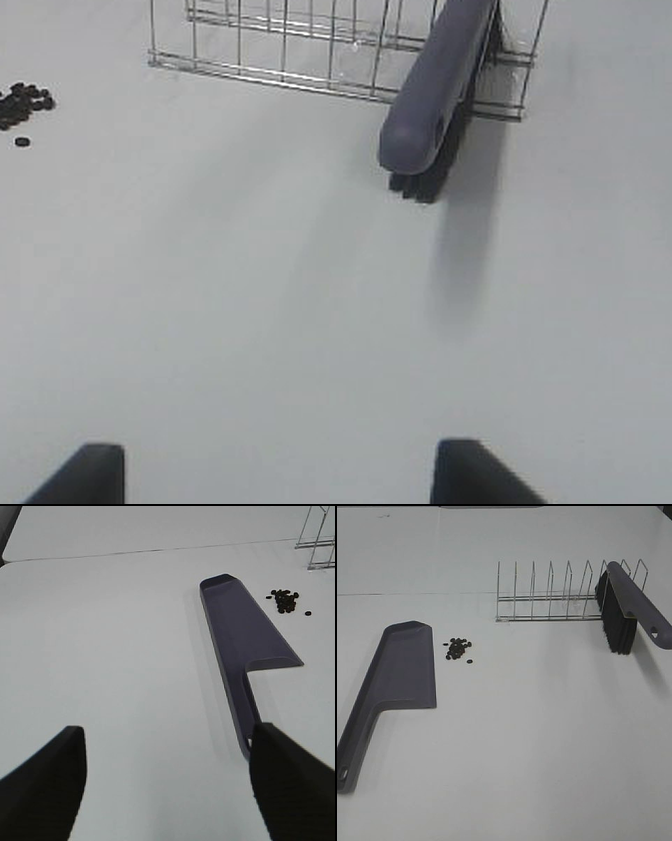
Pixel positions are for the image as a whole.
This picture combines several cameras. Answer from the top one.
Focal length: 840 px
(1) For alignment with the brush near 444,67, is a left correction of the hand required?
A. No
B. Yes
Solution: A.
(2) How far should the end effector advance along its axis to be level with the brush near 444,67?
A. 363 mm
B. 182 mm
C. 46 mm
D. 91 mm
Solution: A.
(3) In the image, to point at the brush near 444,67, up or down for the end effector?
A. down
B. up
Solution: B.
